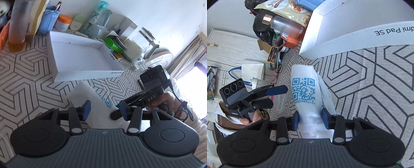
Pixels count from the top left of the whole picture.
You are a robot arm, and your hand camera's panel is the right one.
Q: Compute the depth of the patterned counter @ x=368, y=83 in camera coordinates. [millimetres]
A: Around 115 millimetres.
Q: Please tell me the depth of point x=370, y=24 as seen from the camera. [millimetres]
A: Roughly 115 millimetres.
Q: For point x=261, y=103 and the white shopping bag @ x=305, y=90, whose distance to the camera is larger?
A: The farther one is point x=261, y=103.
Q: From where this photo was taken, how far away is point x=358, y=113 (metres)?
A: About 0.12 metres from the camera.
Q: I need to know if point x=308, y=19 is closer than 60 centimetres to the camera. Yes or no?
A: yes
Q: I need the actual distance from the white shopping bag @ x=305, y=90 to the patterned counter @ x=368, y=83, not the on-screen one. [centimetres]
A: It comes to 9 centimetres.
